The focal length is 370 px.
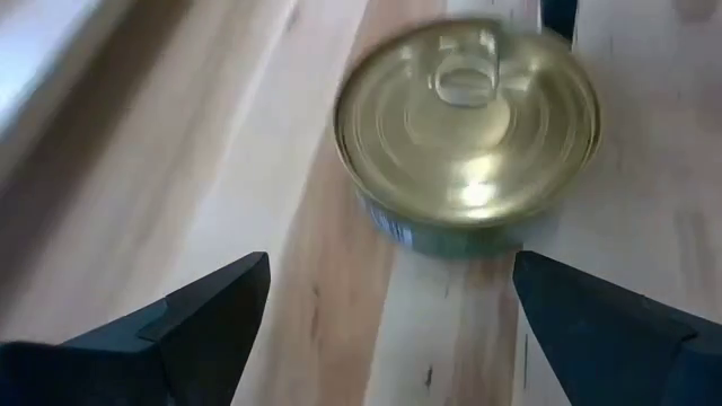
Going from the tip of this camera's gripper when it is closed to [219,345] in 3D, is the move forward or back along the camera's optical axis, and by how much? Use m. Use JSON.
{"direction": "back", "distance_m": 0.033}

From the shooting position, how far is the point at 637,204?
0.424 ft

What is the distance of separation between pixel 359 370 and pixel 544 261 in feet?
0.227

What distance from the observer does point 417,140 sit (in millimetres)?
118

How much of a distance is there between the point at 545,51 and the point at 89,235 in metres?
0.203

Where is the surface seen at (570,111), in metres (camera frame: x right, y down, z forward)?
(0.065, -0.030, 0.114)

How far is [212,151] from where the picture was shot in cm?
17.4

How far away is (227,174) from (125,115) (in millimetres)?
80

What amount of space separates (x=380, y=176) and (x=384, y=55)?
4.6 centimetres

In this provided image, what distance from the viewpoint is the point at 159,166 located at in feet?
0.578

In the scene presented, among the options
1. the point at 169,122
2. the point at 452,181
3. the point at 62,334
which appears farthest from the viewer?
the point at 169,122

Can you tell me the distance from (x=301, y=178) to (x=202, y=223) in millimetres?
47

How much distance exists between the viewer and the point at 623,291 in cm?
7.8

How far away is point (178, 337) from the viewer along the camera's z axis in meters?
0.062

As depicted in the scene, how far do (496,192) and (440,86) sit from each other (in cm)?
4.1

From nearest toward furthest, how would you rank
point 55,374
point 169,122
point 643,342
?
point 55,374 → point 643,342 → point 169,122

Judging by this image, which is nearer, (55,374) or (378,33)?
(55,374)

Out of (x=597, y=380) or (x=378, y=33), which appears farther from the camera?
(x=378, y=33)

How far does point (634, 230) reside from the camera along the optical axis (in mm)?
126

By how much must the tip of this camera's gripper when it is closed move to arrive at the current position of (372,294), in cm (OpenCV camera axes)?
(-0.7, 1.3, 2.3)

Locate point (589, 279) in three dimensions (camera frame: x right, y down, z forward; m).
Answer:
(0.052, 0.017, 0.084)

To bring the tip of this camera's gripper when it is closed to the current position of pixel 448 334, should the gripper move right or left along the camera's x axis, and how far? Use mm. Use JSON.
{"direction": "right", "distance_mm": 18}

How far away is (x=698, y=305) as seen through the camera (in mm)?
113

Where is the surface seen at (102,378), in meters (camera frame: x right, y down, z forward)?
(-0.034, 0.022, 0.047)

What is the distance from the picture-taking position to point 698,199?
0.414ft

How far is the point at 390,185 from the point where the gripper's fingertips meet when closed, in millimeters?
26

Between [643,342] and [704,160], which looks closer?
[643,342]
